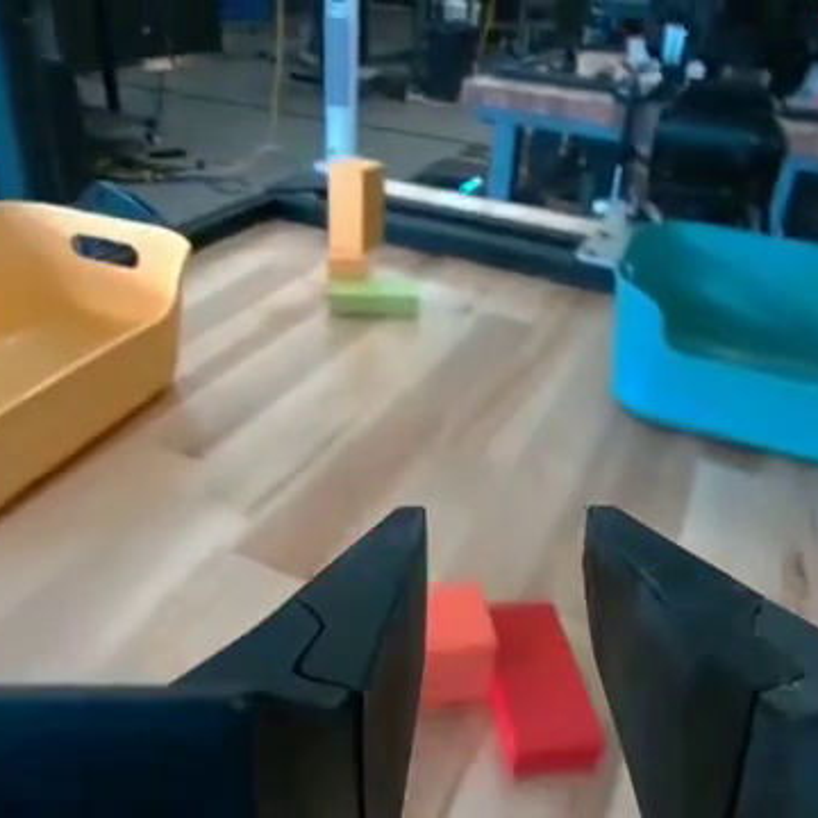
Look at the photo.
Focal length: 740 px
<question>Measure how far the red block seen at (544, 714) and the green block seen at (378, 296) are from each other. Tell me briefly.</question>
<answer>Best guess: 33.9 cm.</answer>
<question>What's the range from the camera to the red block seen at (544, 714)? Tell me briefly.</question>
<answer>Close to 23.4 cm.</answer>
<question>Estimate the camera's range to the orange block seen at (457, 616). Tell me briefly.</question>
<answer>Looks like 24.8 cm.</answer>
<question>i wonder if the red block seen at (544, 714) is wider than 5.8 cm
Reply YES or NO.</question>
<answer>NO</answer>
